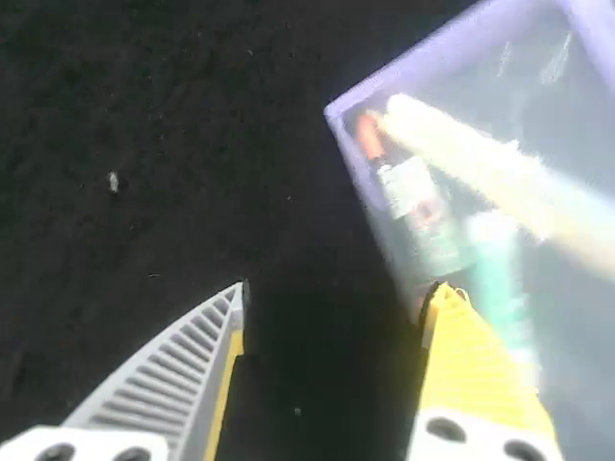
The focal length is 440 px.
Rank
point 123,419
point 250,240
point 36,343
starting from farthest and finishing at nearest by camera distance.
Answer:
point 250,240
point 36,343
point 123,419

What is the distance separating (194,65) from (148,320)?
4.83 inches

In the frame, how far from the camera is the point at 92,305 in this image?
7.19 inches

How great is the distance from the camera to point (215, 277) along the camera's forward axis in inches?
7.98

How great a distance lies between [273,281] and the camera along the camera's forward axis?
21.3 cm

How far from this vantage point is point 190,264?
199 mm

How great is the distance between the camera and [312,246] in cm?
22.3

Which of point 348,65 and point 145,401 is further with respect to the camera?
point 348,65

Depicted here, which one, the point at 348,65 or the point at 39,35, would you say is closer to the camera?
the point at 39,35

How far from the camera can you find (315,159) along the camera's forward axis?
0.755 ft

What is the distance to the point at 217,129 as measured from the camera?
0.213 meters

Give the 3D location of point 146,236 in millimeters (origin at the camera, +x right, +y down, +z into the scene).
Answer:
(-72, 3, 194)

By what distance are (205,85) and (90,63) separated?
51 mm

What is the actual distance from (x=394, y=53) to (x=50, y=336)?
0.227 meters

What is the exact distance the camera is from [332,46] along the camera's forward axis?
0.244m

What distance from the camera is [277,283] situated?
0.213 m

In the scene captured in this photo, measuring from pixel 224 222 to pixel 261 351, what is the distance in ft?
0.206

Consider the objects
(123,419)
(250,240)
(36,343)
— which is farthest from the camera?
(250,240)

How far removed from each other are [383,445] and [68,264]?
6.70 inches

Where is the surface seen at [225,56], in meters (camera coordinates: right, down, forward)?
(-0.041, -0.088, 0.220)

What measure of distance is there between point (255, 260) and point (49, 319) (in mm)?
89

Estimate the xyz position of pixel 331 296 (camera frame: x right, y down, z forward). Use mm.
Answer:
(12, 33, 222)
